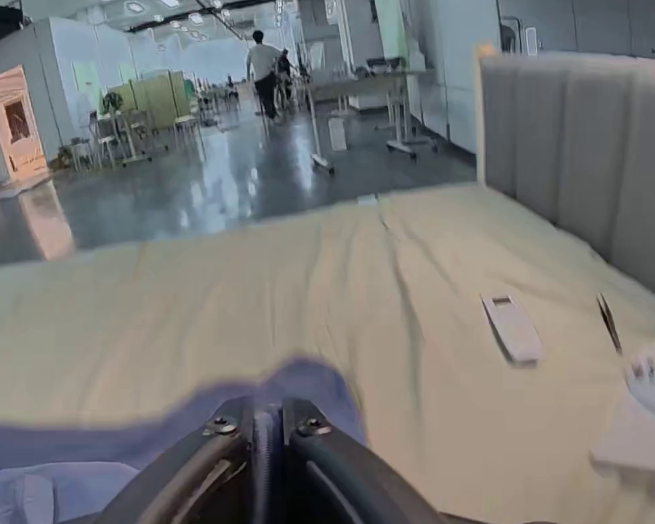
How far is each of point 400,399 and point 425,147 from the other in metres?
3.393

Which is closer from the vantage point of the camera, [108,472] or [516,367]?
[108,472]

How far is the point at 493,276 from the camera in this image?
605 millimetres

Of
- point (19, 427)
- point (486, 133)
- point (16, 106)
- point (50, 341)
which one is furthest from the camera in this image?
point (16, 106)

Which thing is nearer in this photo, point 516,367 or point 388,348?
point 516,367

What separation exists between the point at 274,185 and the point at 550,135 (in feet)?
8.238

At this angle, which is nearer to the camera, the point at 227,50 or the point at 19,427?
the point at 19,427

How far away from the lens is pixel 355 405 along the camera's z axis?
41.5 cm

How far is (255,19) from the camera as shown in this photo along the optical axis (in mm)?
6142

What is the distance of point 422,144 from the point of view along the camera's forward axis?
351.8 centimetres

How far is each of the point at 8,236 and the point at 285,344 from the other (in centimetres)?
395.5

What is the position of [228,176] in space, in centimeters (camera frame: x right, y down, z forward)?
(-92.9, -81.1, 342.5)

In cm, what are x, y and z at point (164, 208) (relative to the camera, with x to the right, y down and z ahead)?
(-133.7, -43.8, 289.1)

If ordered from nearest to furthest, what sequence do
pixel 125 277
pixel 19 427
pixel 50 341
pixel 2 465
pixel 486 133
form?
1. pixel 2 465
2. pixel 19 427
3. pixel 50 341
4. pixel 125 277
5. pixel 486 133

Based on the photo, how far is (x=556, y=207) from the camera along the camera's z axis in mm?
696

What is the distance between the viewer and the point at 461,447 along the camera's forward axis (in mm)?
348

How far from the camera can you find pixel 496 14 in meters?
1.961

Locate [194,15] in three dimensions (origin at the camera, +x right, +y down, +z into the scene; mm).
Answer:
(-2358, -4647, 5804)

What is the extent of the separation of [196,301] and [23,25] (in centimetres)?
795.4

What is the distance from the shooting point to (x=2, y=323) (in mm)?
601

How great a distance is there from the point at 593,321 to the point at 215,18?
7565 mm

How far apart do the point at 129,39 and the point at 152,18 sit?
0.613 m

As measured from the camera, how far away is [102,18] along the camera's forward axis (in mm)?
5333
